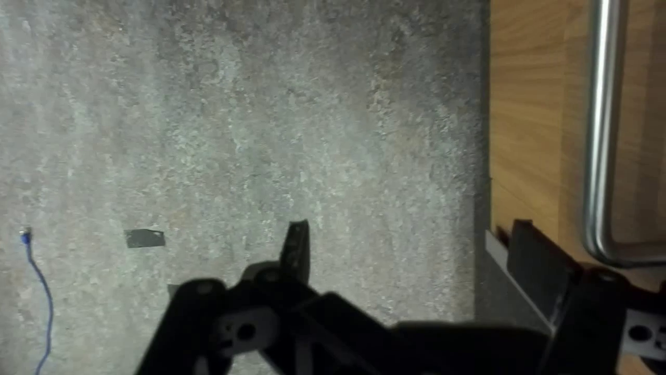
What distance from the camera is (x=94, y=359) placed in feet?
3.584

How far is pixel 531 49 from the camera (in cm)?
55.7

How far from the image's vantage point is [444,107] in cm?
86.6

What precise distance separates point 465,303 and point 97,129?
1.016m

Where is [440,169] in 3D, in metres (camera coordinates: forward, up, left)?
(0.908, 0.045, -0.252)

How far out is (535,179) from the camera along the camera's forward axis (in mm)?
579

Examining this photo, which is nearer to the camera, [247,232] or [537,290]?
[537,290]

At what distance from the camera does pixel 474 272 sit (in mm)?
979

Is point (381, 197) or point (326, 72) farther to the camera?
point (381, 197)

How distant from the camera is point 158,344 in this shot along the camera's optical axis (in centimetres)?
8.7

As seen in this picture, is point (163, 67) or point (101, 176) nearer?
point (163, 67)

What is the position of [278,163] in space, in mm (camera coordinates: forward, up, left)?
(916, 59, 136)

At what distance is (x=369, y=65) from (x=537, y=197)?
454mm

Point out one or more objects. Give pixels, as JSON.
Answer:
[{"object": "handle", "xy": [603, 129]}]

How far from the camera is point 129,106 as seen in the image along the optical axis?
88.9 cm

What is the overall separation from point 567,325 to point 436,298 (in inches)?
38.38

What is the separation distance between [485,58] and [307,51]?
0.388 meters

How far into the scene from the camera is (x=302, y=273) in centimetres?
13.2
